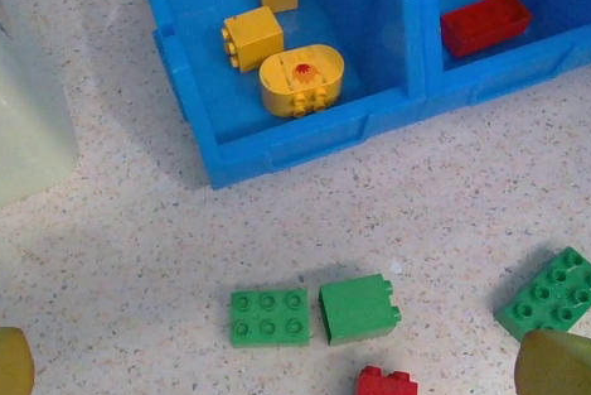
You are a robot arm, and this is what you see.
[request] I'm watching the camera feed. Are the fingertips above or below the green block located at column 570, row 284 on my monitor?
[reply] below
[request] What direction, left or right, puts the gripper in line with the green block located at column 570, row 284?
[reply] right
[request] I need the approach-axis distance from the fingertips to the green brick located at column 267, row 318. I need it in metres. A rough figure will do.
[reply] 0.16 metres
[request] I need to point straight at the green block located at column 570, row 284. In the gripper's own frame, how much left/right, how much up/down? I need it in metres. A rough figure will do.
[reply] 0.18 metres to the right, 0.12 metres down
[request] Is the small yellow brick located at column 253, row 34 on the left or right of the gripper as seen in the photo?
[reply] left
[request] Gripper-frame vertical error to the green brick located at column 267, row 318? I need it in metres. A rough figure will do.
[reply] 0.14 metres down
